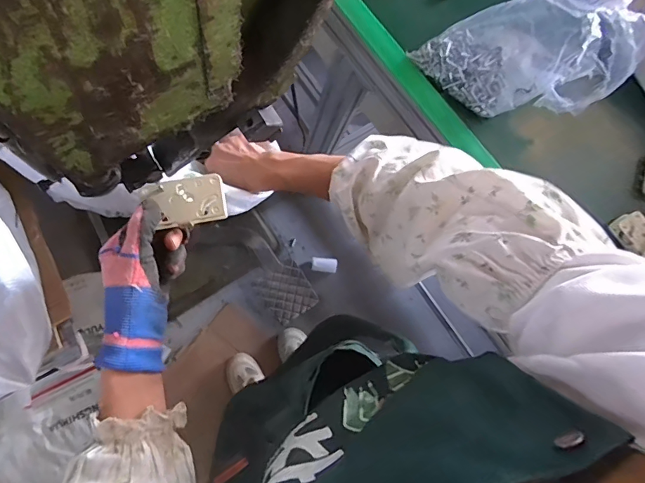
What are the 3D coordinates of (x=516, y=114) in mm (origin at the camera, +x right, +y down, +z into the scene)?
(330, -228, 797)

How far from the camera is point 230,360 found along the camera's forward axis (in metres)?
1.326

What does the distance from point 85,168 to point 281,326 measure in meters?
1.195

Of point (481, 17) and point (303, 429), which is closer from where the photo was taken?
point (303, 429)

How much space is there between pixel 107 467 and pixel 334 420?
0.561 ft

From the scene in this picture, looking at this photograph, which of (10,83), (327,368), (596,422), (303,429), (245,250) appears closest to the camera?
(10,83)

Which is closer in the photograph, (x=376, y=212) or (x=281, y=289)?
(x=376, y=212)

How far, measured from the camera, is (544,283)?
0.950ft

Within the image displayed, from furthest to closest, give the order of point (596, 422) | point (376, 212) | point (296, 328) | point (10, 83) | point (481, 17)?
point (296, 328) > point (481, 17) > point (376, 212) > point (596, 422) > point (10, 83)

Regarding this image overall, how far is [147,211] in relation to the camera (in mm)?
361

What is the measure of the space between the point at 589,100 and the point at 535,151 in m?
0.158

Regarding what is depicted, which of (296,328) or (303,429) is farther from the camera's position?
(296,328)

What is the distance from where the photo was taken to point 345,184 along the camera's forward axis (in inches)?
16.21

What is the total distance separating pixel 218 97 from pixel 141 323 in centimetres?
22.2

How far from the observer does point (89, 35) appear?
4.80 inches

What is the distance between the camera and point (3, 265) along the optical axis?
37.3cm

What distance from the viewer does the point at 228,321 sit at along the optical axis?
52.51 inches

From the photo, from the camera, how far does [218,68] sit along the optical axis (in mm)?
186

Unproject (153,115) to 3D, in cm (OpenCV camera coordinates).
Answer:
(-8.0, -5.9, 18.7)

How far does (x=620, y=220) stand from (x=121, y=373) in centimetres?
70.1

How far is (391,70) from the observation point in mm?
698

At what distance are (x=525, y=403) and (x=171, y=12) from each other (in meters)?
0.244

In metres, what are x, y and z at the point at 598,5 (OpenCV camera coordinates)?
(0.338, -0.298, 0.567)
